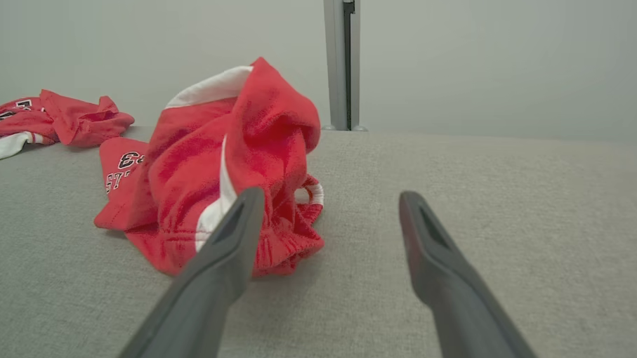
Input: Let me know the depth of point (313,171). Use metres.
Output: roughly 0.348 m
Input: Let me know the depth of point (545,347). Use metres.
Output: roughly 0.177 m
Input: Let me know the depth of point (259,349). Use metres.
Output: roughly 0.193 m
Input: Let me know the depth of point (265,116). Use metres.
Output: roughly 0.160 m
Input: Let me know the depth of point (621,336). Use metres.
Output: roughly 0.177 m
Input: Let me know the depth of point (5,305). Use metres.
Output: roughly 0.236 m
